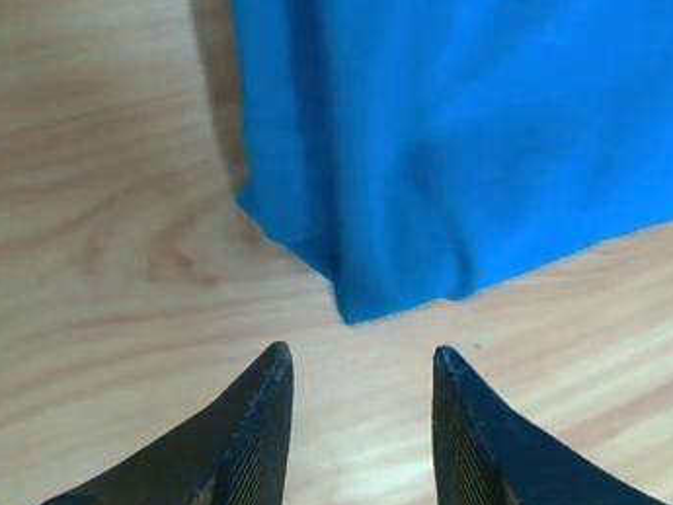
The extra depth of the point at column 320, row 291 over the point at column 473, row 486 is 3.2 inches.
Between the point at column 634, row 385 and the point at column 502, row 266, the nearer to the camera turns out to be the point at column 502, row 266.
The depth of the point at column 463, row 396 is 4.6 inches.
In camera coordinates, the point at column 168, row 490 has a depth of 3.2 inches.
